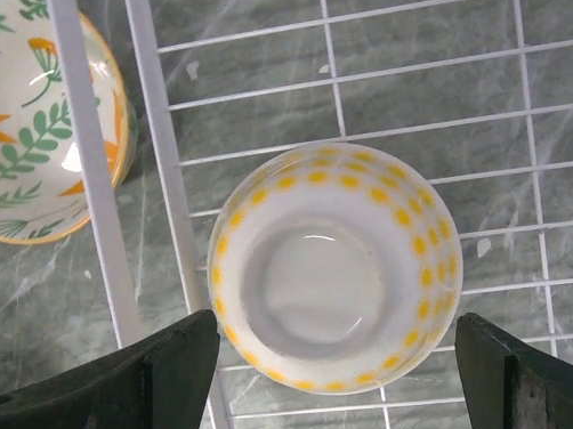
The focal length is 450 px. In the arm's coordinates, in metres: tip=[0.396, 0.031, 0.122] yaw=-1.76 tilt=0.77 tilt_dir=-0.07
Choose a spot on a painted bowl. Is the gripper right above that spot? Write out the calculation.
Painted bowl: at (336, 251)
Where the gripper would land: (349, 306)
Offset right in the picture ≈ -0.005 m
Offset up in the picture ≈ 0.020 m
Picture right, in the arm's axes = (cos(yaw), sin(yaw)) = (cos(-1.76), sin(-1.76)) = (-0.188, -0.982)
Picture up, in the arm's axes = (-sin(yaw), cos(yaw)) = (0.982, -0.188)
Move = offset right · picture right + offset up · picture up = -0.005 · (-0.188, -0.982) + 0.020 · (0.982, -0.188) = (0.021, 0.001) m
New position = tip + move = (0.396, 0.031) + (0.021, 0.001) = (0.417, 0.032) m
Length of the move = √(0.021² + 0.001²) = 0.021 m
Lined up (within 0.02 m)? 0.021 ≥ 0.02, so no
